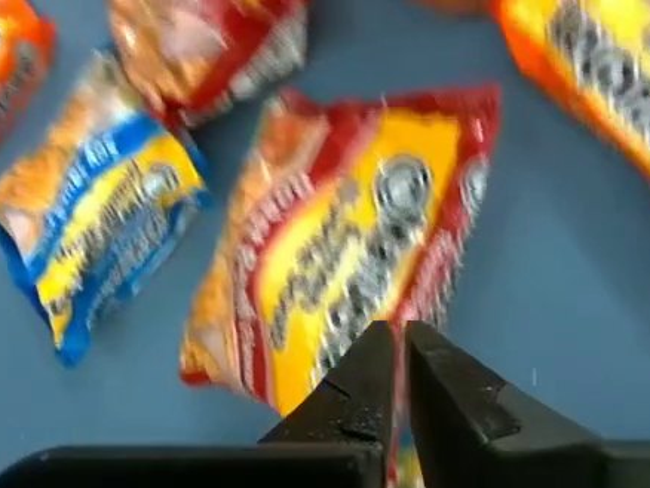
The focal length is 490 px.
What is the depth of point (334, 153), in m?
0.18
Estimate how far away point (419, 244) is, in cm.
15.9
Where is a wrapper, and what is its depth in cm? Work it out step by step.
Position in the image: (355, 202)
Endpoints: (282, 413), (389, 98)
Apparent size = √((389 − 282)² + (413 − 98)²) = 333 px
Real size ≈ 11.8 cm
Depth = focal length × real size ÷ apparent size = 490 × 11.8 ÷ 333 = 17.4 cm
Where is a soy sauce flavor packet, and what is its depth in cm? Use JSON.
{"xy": [98, 199], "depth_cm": 23.9}
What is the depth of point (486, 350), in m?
0.19
